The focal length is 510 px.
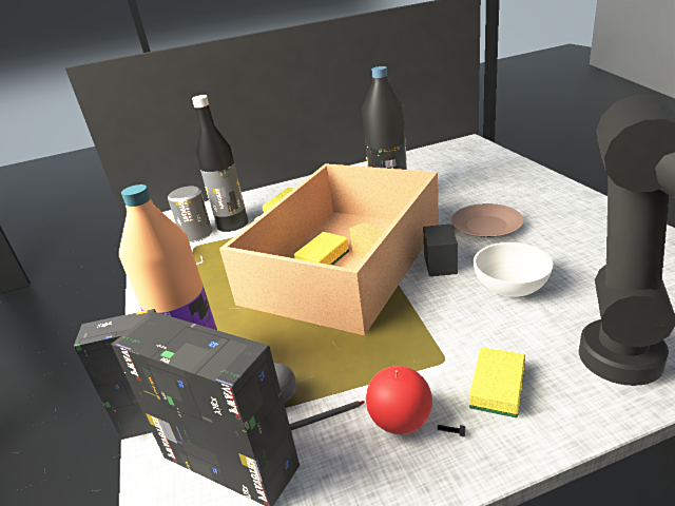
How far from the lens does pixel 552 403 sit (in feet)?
2.158

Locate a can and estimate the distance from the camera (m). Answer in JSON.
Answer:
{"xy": [190, 212], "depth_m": 1.125}

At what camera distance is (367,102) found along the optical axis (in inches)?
41.77

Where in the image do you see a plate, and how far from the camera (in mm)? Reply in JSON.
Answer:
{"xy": [487, 219], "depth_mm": 1076}

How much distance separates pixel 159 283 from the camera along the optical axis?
0.647 m

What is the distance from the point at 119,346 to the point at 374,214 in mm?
699

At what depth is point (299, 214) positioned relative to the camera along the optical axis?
3.495 feet

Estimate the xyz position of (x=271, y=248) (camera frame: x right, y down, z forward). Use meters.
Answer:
(-0.128, -0.009, 0.994)

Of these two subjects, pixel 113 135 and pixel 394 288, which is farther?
pixel 113 135

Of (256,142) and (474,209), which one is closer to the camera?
(474,209)

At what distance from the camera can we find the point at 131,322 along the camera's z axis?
0.634 m

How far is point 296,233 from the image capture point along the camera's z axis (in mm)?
1069

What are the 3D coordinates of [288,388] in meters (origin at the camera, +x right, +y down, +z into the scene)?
(-0.066, 0.182, 0.688)

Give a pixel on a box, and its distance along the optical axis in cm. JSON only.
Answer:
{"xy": [211, 404], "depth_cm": 51.9}

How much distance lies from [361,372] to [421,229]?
354 millimetres

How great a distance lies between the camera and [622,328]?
0.631 m

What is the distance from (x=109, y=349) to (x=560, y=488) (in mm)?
1298

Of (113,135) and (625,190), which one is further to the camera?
(113,135)

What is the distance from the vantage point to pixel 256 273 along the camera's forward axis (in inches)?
33.86

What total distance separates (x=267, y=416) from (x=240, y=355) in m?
0.079

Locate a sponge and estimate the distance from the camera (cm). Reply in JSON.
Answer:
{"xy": [497, 382], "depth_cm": 66.3}
